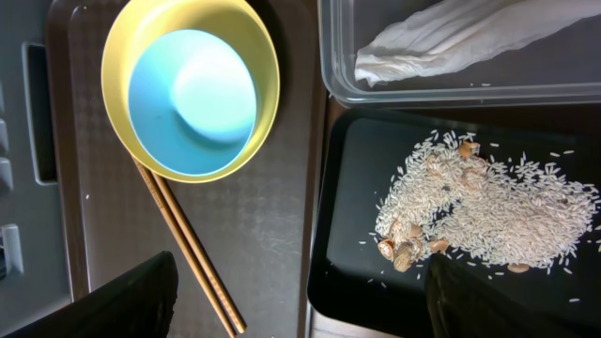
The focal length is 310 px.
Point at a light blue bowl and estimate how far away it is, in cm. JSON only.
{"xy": [192, 97], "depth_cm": 30.1}
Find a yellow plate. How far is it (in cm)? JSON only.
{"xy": [148, 18], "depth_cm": 28.8}
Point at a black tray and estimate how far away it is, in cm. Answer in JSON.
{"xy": [377, 135], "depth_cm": 27.1}
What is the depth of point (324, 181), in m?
0.278
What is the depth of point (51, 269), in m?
0.353
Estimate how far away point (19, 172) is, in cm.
31.4
